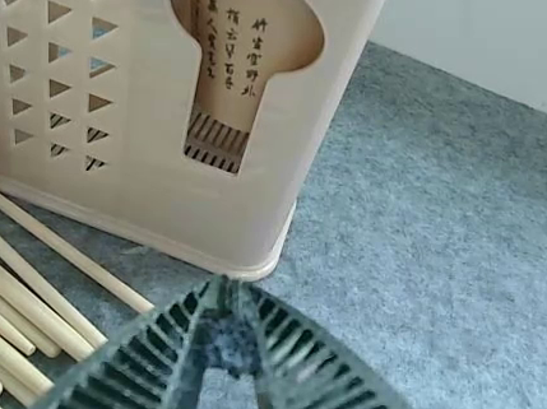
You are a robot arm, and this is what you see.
Operator: Can you tell me which is farther away, the spot at pixel 434,344 or the plastic basket at 63,28?
Robot: spot at pixel 434,344
Operator: Is the spot at pixel 468,171 farther from the camera than the spot at pixel 179,398? Reply YES or NO.
Robot: YES
Operator: How much distance separates the camera from the spot at pixel 153,152 in centimeters? Just the number.
Robot: 21.7
